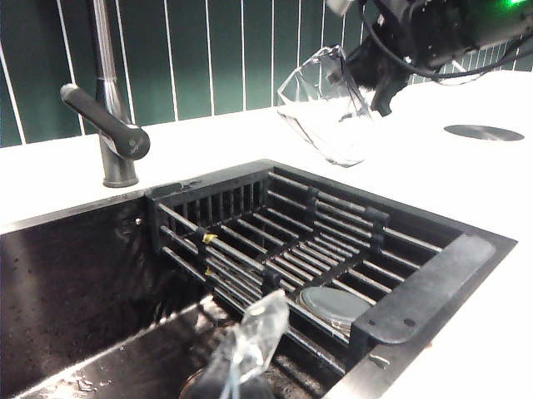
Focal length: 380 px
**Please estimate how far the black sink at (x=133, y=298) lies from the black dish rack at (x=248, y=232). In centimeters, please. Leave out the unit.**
18.3

